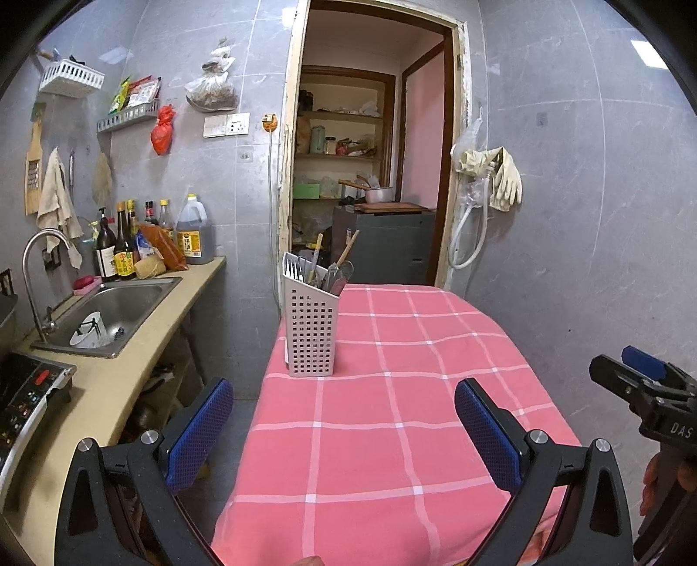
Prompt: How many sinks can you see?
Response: Just one

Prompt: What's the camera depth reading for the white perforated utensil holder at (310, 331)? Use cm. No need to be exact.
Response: 37 cm

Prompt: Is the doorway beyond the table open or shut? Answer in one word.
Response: Open

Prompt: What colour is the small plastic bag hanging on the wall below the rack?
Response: Red

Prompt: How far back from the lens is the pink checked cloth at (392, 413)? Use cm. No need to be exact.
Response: 33 cm

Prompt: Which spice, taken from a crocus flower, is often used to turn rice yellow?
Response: Saffron

